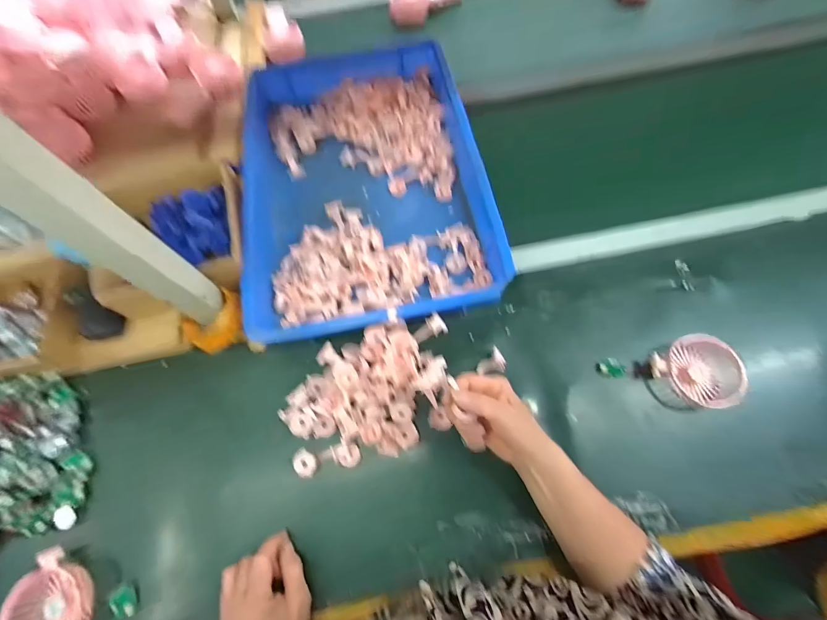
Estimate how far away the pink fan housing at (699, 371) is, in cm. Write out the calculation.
Edges: (652, 371), (747, 371)
Physical span ≈ 12.8 cm
Span in pixels = 747 − 652 = 95 px
Focal length ≈ 360 px
Distance = focal length × physical span / span in pixels = 360 × 12.8 / 95 = 48.5 cm
